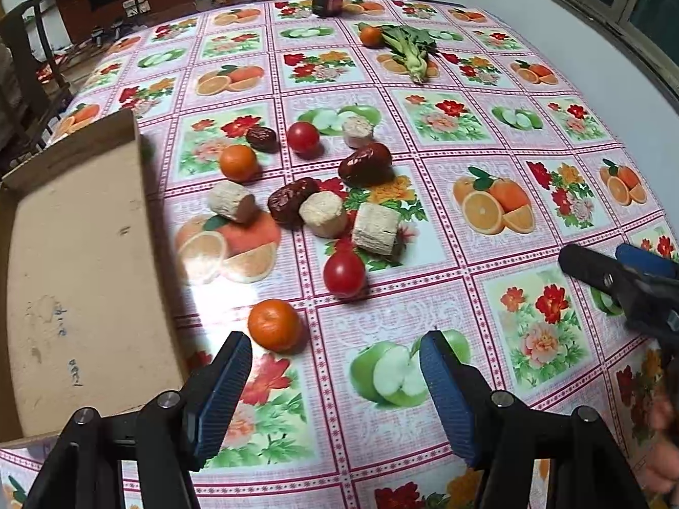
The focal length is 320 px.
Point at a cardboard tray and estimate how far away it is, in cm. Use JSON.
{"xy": [76, 324], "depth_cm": 19.0}
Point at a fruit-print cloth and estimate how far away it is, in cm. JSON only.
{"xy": [346, 458], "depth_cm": 17.4}
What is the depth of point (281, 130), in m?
0.302
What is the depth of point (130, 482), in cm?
14.8
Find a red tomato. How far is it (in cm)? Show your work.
Location: (343, 273)
Opposite edges: (344, 250), (344, 297)
Apparent size = 297 - 250 = 47 px
Physical size ≈ 3.2 cm
Depth = focal length × physical size / apparent size = 320 × 3.2 / 47 = 21.8 cm
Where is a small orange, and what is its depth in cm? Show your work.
Location: (275, 326)
Opposite edges: (248, 316), (300, 333)
Apparent size = √((300 - 248)² + (333 - 316)²) = 55 px
Physical size ≈ 3.5 cm
Depth = focal length × physical size / apparent size = 320 × 3.5 / 55 = 20.4 cm
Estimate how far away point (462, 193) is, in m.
0.273
